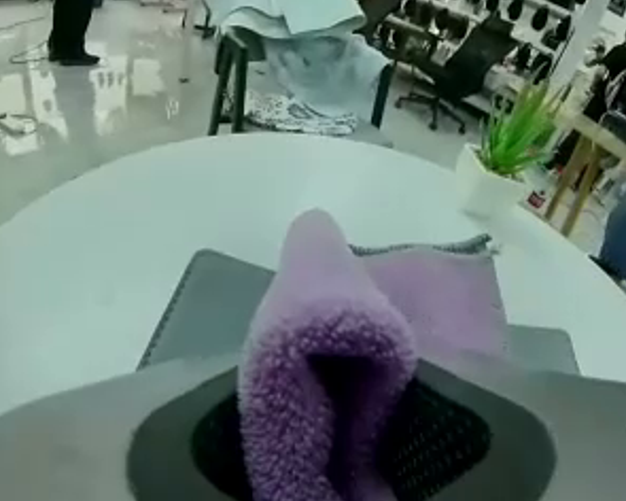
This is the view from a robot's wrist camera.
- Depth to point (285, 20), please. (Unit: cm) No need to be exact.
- Roughly 71 centimetres
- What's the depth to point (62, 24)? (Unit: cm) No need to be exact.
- Roughly 136 centimetres
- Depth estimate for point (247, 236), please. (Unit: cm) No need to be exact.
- Roughly 19 centimetres
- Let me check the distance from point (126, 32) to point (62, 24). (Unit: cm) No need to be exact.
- Roughly 102 centimetres
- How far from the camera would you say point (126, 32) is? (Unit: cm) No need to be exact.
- Roughly 220 centimetres
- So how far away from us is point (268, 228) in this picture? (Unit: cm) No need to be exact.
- Roughly 20 centimetres
